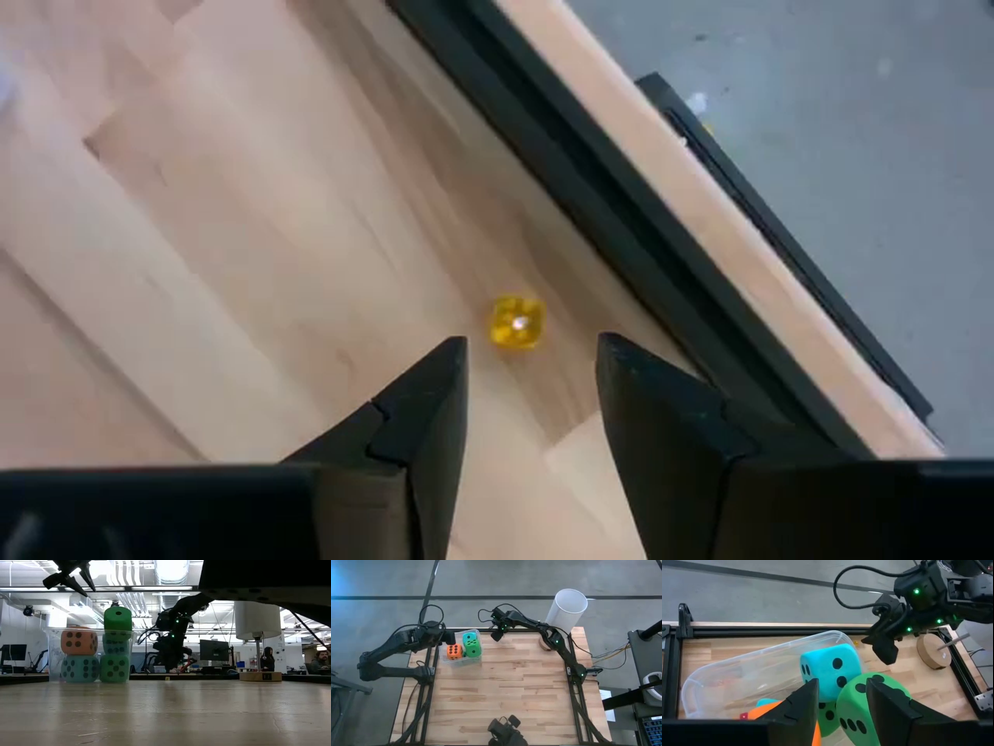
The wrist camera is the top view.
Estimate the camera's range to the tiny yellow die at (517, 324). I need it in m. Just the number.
0.147
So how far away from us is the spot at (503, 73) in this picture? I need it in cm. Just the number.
13.3
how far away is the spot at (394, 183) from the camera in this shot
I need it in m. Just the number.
0.150
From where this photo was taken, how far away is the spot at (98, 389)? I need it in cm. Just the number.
14.8
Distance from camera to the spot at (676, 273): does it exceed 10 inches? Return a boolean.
false
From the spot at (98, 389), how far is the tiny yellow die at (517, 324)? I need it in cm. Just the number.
12.6
